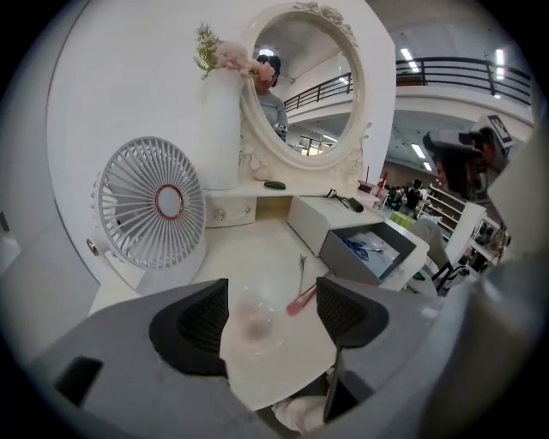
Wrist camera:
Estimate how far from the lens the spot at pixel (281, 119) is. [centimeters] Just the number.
88.0

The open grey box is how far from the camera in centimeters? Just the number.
26.2

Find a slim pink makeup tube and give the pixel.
(301, 299)

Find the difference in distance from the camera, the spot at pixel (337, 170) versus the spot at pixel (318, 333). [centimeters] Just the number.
37.6

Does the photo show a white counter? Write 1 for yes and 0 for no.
1

